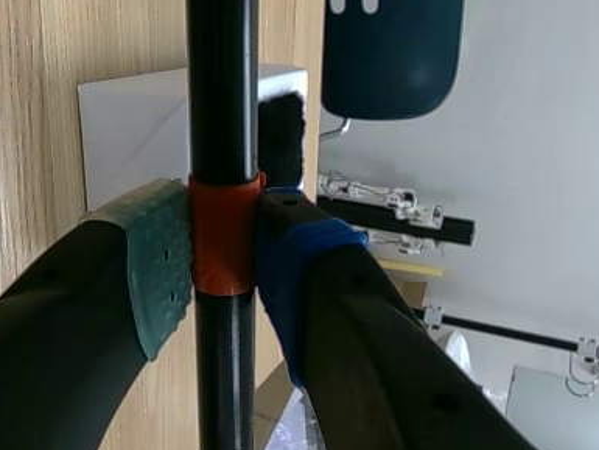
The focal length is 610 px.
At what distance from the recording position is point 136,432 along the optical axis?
0.46 metres

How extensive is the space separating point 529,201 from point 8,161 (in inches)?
79.09

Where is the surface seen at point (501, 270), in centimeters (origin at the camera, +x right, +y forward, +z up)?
(75.3, 230.7, -16.6)

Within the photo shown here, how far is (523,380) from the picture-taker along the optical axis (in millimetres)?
2574

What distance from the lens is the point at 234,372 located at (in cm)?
13.2

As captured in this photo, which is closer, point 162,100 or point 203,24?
point 203,24

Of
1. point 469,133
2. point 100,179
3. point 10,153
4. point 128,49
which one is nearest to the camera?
point 10,153

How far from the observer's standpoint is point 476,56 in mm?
1885

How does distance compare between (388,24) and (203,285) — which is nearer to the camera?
(203,285)

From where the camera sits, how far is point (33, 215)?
0.34 m

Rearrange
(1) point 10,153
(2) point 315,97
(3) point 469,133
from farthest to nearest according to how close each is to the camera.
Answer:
(3) point 469,133, (2) point 315,97, (1) point 10,153

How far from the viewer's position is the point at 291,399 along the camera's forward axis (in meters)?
2.18

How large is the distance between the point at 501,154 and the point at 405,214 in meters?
0.42

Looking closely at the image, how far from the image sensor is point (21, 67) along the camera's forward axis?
1.010 feet

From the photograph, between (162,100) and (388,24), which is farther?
(388,24)

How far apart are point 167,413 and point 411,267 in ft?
6.52

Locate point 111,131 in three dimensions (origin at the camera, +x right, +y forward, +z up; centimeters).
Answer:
(-10.7, 34.0, 5.3)

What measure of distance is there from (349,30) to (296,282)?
95.0 centimetres

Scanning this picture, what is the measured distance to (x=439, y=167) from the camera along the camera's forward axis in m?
2.13

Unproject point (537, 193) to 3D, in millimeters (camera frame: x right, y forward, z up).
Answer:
(798, 2061, 106)

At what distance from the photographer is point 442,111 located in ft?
6.62

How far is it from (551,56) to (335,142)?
0.78m

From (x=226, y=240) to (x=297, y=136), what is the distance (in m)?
0.31
